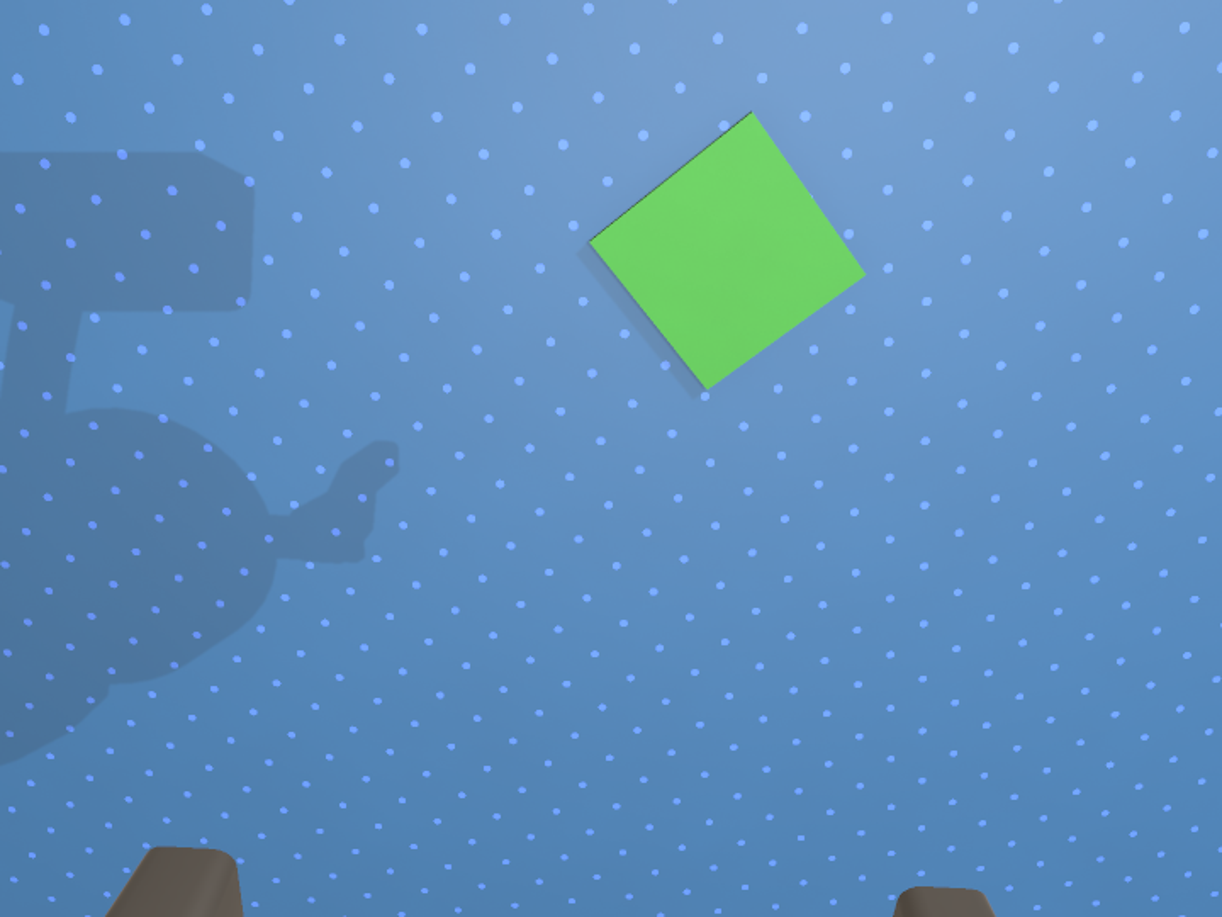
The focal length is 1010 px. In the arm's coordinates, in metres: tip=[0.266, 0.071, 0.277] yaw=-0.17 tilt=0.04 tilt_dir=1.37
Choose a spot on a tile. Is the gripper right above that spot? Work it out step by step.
Tile: at (728, 252)
Going straight down, the gripper lands at: (604, 270)
Error right in the image ≈ 0.035 m
Error up in the image ≈ 0.008 m
Image right, in the arm's axes = (cos(yaw), sin(yaw)) = (cos(-0.17), sin(-0.17)) = (0.986, -0.169)
Image up, in the arm's axes = (-sin(yaw), cos(yaw)) = (0.169, 0.986)
Move = error right * image right + error up * image up = 0.035 * (0.986, -0.169) + 0.008 * (0.169, 0.986) = (0.036, 0.002) m
New position = tip + move = (0.266, 0.071) + (0.036, 0.002) = (0.302, 0.073) m
Length of the move = sqrt(0.036^2 + 0.002^2) = 0.036 m
Lined up (within 0.02 m)? 0.036 >= 0.02, so no
